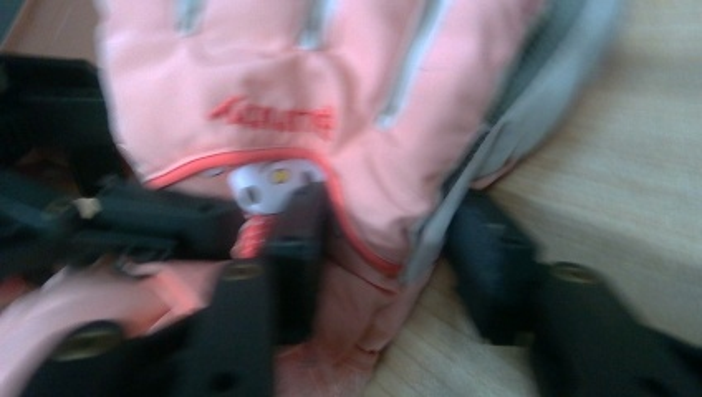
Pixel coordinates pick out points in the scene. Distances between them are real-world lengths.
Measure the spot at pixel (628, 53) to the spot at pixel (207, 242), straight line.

12.8 centimetres

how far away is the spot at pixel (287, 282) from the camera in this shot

7.2 centimetres

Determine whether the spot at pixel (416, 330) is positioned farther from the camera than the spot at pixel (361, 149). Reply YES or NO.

YES

